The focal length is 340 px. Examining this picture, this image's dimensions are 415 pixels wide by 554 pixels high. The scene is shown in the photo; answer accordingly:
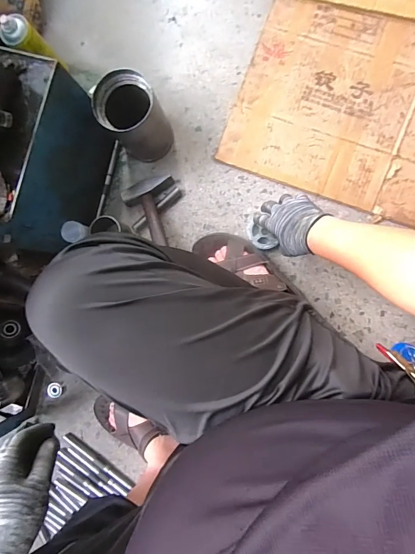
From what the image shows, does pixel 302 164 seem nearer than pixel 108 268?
No

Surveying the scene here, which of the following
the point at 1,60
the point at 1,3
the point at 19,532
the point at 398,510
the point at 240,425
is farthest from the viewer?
the point at 1,3

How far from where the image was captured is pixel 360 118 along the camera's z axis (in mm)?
747

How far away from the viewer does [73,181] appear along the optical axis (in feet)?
2.34

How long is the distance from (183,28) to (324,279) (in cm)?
67.4

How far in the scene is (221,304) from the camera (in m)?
0.38

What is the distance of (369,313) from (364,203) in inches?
9.45

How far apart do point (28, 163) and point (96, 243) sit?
31.8 centimetres

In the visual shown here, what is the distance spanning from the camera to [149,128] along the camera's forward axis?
0.72 m

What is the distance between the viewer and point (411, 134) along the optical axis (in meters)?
0.73

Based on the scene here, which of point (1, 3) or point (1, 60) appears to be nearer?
point (1, 60)

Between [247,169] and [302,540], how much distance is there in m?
0.71

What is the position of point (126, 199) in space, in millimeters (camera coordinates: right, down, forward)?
(-184, -177, 780)

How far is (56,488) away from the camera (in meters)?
0.81

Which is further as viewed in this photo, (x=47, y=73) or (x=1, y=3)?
(x=1, y=3)

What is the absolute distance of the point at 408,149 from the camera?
731 millimetres

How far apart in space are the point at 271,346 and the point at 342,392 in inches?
3.20

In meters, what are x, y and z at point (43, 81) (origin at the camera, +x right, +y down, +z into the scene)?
(-0.284, -0.338, 0.593)

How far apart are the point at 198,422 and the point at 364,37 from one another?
2.796 feet

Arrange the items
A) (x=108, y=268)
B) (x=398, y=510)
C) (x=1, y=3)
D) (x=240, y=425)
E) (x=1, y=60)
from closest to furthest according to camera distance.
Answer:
(x=398, y=510) → (x=240, y=425) → (x=108, y=268) → (x=1, y=60) → (x=1, y=3)

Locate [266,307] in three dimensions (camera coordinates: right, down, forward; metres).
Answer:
(0.069, 0.036, 0.402)

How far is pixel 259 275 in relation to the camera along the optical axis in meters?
0.72

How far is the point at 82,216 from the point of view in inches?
30.43
